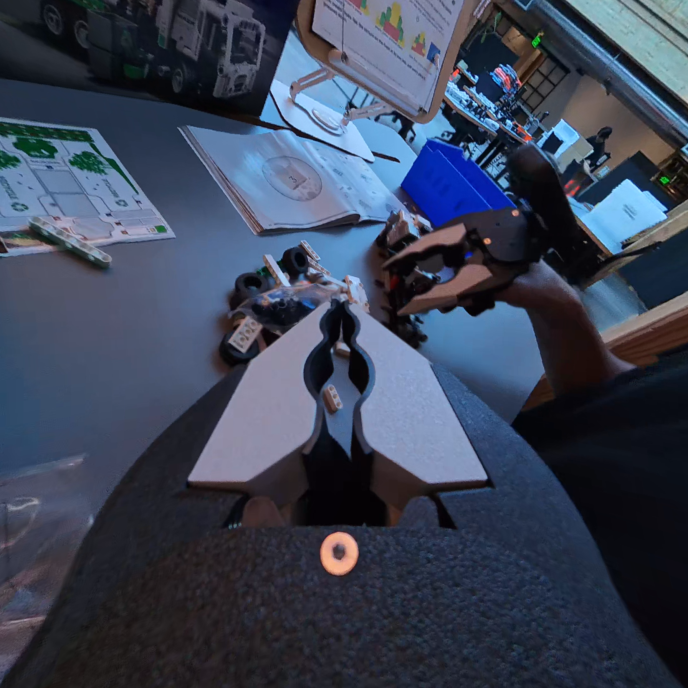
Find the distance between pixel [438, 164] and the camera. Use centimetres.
approx. 61.1 centimetres
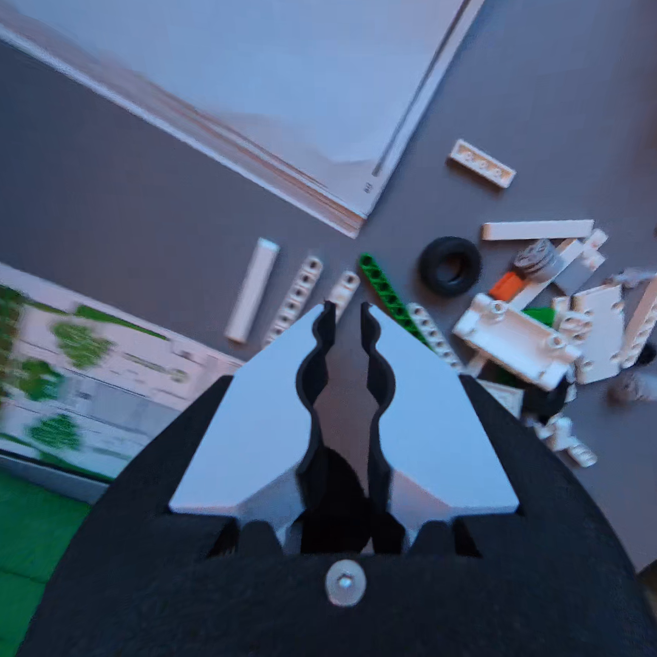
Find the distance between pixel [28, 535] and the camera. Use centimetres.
approx. 19.1 centimetres
